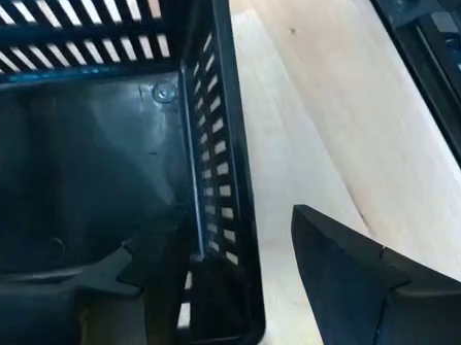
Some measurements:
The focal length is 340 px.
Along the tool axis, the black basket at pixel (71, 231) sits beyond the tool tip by 25 mm.
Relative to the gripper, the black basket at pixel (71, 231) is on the left.
